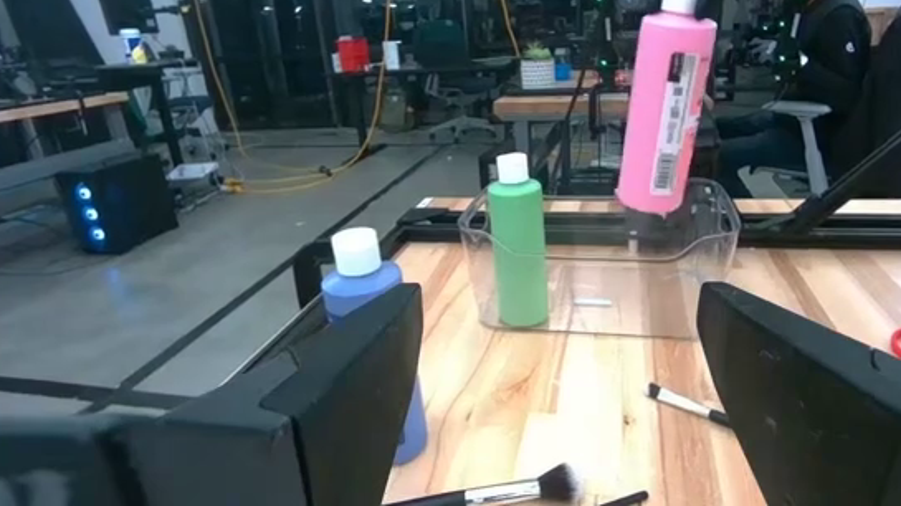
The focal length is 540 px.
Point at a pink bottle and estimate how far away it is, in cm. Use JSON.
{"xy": [667, 93], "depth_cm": 35.7}
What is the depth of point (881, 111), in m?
1.71
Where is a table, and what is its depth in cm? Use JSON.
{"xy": [609, 391], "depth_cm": 42.7}
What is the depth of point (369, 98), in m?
4.86
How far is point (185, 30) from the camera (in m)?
3.64
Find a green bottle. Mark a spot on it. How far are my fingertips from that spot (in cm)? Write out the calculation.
Where the fingertips would meet: at (571, 307), depth ≈ 11.0 cm
Green bottle: at (518, 248), depth ≈ 48.4 cm
Forward = object depth - fingertip depth = 48.4 - 11.0 = 37.4 cm
Right of the fingertips ≈ -1.3 cm
Down from the fingertips ≈ 1.3 cm
Distance = sqrt(forward^2 + right^2 + down^2) = sqrt(37.4^2 + (-1.3)^2 + 1.3^2) = 37.4 cm
